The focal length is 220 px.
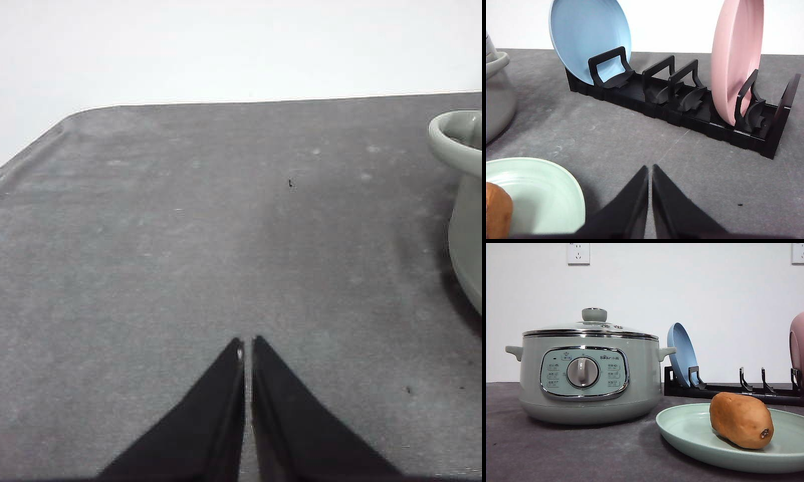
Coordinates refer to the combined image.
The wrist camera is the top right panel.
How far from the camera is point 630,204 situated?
0.271 feet

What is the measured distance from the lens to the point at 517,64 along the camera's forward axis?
2.086 ft

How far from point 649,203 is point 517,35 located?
0.772 metres

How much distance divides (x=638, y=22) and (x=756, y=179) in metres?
0.560

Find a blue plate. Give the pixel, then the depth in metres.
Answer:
(588, 36), 0.463 metres

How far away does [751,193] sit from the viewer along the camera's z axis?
0.835 ft

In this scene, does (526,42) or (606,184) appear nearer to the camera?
(606,184)

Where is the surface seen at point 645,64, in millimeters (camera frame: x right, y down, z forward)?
(-10, -148, 614)

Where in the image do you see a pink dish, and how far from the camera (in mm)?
[737, 59], 370 mm

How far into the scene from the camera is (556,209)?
0.236 m

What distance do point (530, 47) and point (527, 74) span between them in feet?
0.856

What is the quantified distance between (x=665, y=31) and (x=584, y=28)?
29.2 cm

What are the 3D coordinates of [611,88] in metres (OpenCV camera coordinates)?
(-0.077, -0.062, 0.459)

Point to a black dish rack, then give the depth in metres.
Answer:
(685, 102), 0.383 metres

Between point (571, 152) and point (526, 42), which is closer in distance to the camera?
point (571, 152)

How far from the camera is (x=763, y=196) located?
25.2cm

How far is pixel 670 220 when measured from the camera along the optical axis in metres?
0.073

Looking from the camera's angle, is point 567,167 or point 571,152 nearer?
point 567,167

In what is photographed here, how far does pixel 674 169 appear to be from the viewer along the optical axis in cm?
28.8

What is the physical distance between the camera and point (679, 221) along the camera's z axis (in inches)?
2.85
